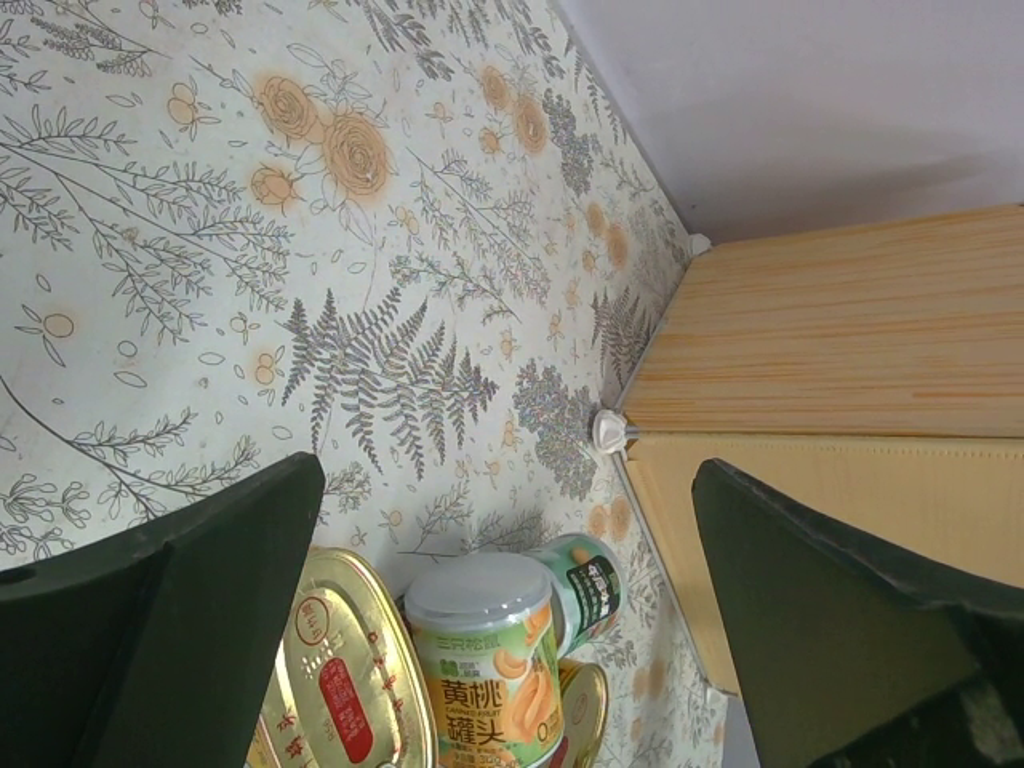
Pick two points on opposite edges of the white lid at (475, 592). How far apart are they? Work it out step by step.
Physical size ~ 7.2 cm
Endpoints: (406, 604), (549, 580)
Size in pixels = sqrt((549 - 406)**2 + (604 - 580)**2) = 145 px
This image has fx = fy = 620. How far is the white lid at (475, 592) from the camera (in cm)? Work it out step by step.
Distance = focal length * physical size / size in pixels = 620 * 7.2 / 145 = 30.8 cm
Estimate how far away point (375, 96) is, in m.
0.323
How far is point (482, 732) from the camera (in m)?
0.292
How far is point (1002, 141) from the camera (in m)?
0.532
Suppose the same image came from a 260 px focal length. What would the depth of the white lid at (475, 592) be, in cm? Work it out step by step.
Distance = focal length * physical size / size in pixels = 260 * 7.2 / 145 = 12.9 cm
